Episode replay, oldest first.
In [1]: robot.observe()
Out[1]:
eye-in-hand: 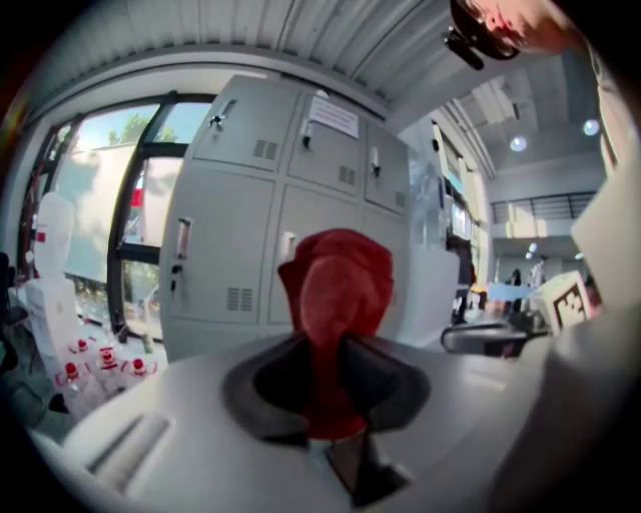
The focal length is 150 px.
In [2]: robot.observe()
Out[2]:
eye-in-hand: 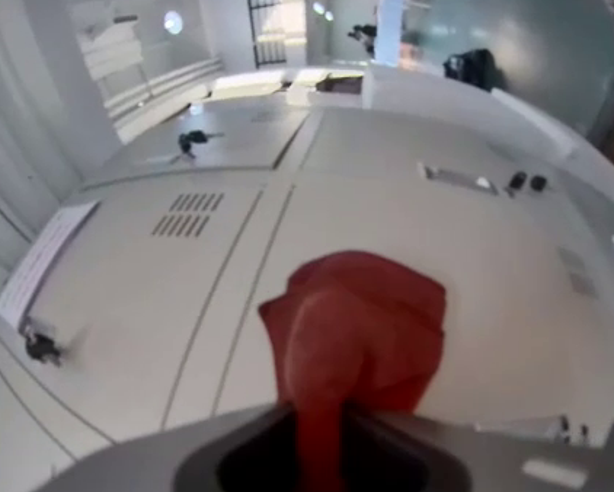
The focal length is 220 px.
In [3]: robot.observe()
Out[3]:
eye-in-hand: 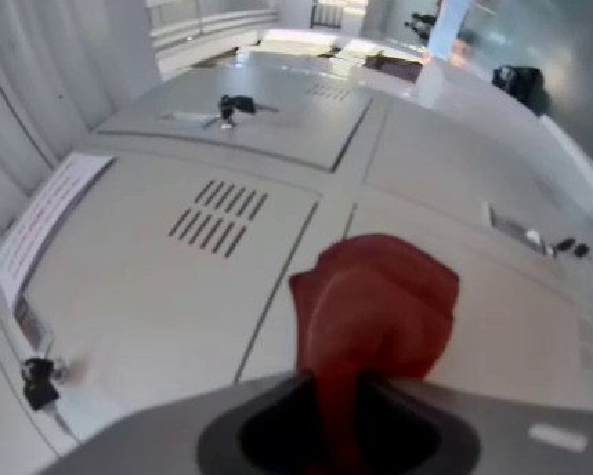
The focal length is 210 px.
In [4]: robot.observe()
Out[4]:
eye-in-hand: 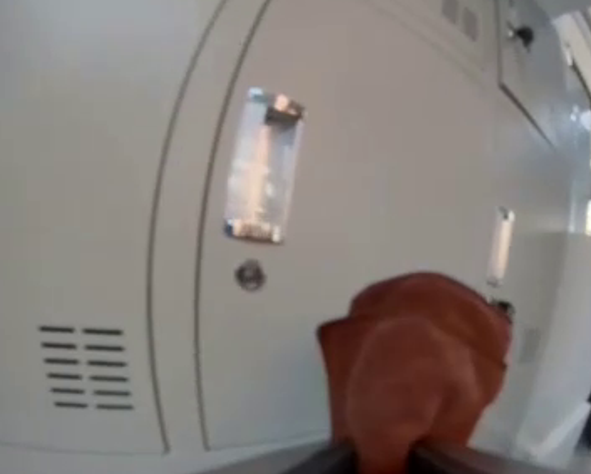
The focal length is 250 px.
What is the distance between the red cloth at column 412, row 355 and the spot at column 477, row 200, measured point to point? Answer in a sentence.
The straight-line distance between the red cloth at column 412, row 355 and the spot at column 477, row 200 is 248 millimeters.
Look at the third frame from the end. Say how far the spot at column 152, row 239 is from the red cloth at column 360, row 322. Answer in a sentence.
The distance separating the spot at column 152, row 239 and the red cloth at column 360, row 322 is roughly 210 millimeters.
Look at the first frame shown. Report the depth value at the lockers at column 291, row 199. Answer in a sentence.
Along the camera's viewing axis, the lockers at column 291, row 199 is 426 millimeters out.
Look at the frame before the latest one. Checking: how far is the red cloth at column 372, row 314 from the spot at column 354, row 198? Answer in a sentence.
The 3D distance between the red cloth at column 372, row 314 and the spot at column 354, row 198 comes to 113 millimeters.
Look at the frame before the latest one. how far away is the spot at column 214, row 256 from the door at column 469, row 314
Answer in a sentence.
The distance from the door at column 469, row 314 to the spot at column 214, row 256 is 196 millimeters.
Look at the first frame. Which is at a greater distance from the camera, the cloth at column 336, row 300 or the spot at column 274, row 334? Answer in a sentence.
Of the cloth at column 336, row 300 and the spot at column 274, row 334, the more distant from the viewpoint is the spot at column 274, row 334.
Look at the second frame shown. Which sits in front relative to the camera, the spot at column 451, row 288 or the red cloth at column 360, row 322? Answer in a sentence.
Of the spot at column 451, row 288 and the red cloth at column 360, row 322, the camera is closer to the red cloth at column 360, row 322.
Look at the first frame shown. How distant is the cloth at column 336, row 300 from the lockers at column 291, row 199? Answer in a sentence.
Going straight from the lockers at column 291, row 199 to the cloth at column 336, row 300 covers 395 millimeters.
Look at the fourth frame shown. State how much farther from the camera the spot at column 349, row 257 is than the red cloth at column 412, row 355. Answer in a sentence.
Seen from the camera, the spot at column 349, row 257 lies further off than the red cloth at column 412, row 355 by about 117 millimeters.
